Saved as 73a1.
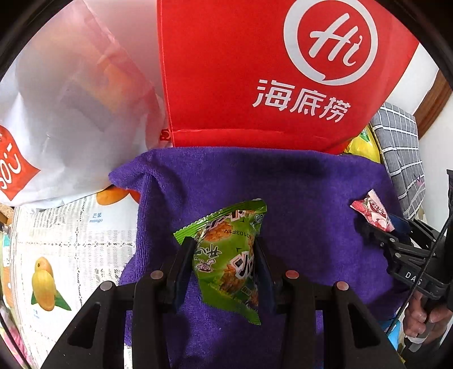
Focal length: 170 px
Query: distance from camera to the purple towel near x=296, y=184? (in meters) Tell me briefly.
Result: The depth is 0.180 m.
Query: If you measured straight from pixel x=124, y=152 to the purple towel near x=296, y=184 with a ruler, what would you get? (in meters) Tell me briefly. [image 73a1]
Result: I get 0.177 m.
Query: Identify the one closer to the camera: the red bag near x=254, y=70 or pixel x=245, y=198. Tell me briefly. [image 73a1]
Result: It's the red bag near x=254, y=70.
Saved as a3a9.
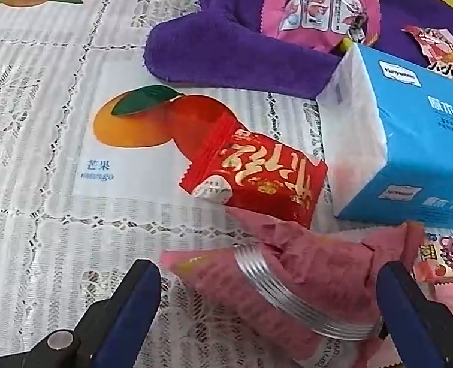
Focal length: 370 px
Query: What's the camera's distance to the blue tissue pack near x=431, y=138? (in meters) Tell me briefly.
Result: 0.165 m or so.
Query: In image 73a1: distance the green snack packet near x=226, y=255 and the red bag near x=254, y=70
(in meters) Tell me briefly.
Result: 0.117 m
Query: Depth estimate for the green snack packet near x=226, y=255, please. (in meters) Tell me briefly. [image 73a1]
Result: It's 0.094 m away.
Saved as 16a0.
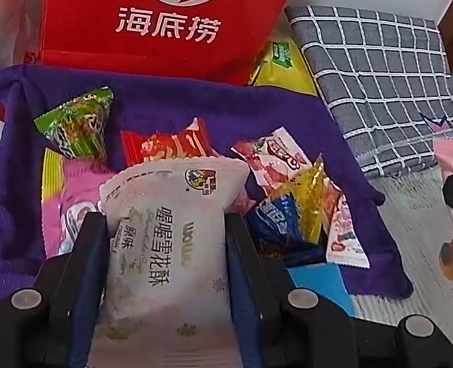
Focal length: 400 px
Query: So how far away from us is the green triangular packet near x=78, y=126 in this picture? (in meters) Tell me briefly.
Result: Roughly 0.276 m from the viewpoint.
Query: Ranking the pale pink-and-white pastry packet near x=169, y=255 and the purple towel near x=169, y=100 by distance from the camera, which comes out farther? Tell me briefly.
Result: That would be the purple towel.
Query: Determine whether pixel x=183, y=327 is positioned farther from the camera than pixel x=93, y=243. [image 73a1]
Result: no
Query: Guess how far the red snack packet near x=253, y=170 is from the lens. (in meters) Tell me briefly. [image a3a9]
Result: 0.172 m.
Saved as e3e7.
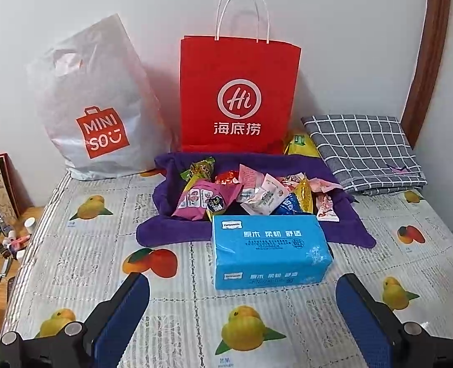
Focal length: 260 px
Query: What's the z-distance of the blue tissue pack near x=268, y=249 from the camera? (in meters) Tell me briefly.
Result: 0.307 m, roughly.
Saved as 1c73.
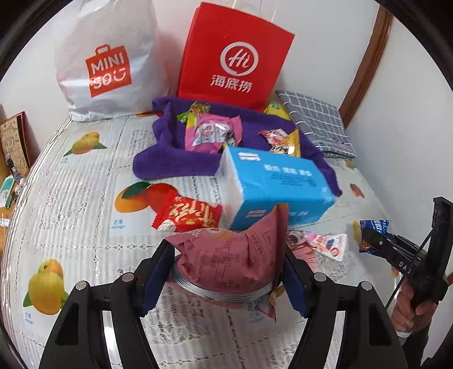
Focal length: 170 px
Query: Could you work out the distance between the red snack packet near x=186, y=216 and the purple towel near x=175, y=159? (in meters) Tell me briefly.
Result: Just about 0.080 m.
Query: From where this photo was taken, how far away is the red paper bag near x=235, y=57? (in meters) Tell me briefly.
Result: 0.282 m, roughly.
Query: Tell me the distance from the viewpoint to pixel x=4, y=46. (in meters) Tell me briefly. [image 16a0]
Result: I'd estimate 0.302 m.
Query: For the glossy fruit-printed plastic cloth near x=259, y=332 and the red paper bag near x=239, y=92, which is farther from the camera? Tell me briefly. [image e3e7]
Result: The red paper bag, by depth.
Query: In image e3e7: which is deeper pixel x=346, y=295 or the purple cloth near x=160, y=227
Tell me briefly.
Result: The purple cloth near x=160, y=227 is deeper.
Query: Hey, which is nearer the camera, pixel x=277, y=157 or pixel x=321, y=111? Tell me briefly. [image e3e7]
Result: That's pixel x=277, y=157.
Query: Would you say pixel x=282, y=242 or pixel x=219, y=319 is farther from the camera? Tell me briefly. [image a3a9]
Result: I think pixel x=219, y=319.
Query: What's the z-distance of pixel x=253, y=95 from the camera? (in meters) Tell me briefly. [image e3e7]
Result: Close to 0.477 m.
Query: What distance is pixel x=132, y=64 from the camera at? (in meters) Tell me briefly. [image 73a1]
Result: About 0.105 m from the camera.
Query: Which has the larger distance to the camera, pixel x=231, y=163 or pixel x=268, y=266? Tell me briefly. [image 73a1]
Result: pixel x=231, y=163
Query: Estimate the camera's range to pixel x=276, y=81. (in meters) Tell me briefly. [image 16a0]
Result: 0.437 m or so.
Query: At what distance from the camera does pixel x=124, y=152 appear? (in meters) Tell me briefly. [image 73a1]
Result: Estimated at 0.132 m.
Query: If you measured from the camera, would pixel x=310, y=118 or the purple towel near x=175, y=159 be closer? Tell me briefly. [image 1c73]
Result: The closer one is the purple towel near x=175, y=159.
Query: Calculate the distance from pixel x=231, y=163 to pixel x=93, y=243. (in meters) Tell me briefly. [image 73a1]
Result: Best guess: 0.154 m.
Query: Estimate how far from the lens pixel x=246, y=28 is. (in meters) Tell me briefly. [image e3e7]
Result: Looks like 0.509 m.
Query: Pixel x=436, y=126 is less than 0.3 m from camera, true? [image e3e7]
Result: no
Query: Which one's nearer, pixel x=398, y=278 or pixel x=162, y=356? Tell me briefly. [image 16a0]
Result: Pixel x=162, y=356.
